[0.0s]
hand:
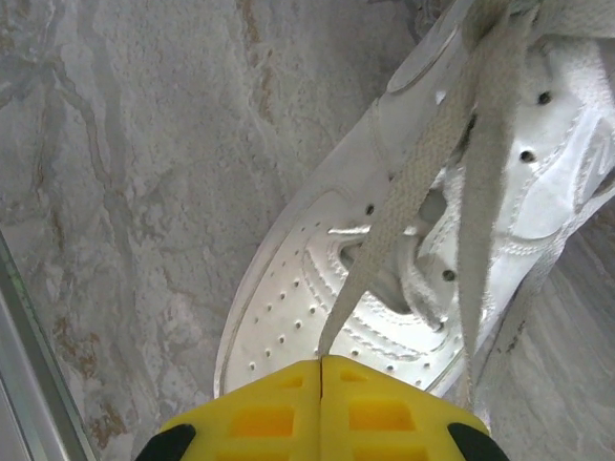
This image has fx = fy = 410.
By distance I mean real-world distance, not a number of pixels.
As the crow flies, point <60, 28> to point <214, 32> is 0.115 metres.
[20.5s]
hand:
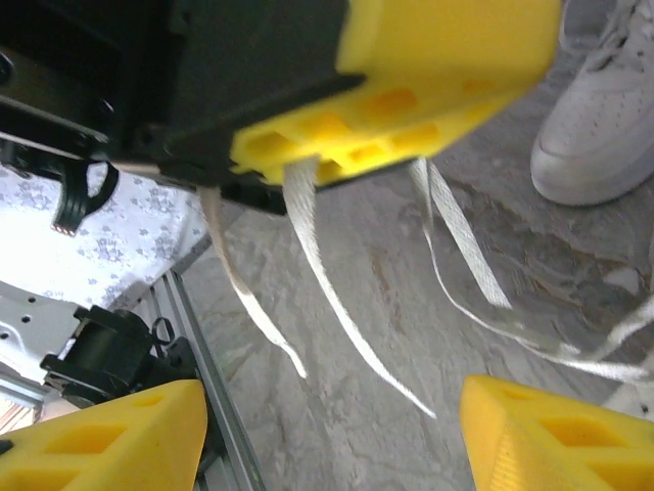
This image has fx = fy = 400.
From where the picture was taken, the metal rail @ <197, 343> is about 0.504 metres away.
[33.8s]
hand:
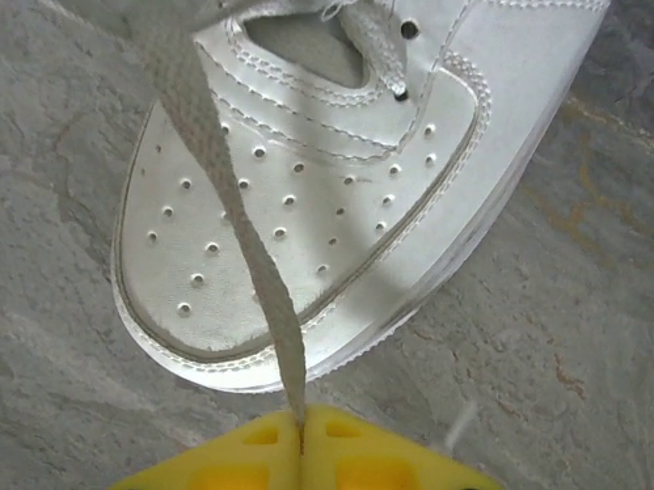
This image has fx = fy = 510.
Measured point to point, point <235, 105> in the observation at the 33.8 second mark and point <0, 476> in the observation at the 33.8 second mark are 0.153 metres apart.
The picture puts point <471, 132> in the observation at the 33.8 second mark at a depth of 0.121 metres.
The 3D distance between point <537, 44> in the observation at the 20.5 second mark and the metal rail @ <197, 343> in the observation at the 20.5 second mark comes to 0.507 metres.
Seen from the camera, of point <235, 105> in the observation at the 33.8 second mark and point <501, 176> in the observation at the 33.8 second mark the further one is point <501, 176> in the observation at the 33.8 second mark.
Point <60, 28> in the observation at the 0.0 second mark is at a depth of 0.275 metres.
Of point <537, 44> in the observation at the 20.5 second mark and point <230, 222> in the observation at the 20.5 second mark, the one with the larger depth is point <230, 222> in the observation at the 20.5 second mark.
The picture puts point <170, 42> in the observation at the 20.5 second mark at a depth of 0.084 metres.
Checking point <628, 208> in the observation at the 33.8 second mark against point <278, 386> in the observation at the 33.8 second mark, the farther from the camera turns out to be point <628, 208> in the observation at the 33.8 second mark.
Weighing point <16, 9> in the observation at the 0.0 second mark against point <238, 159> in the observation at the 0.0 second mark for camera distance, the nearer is point <238, 159> in the observation at the 0.0 second mark.
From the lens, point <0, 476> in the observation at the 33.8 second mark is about 0.166 metres away.
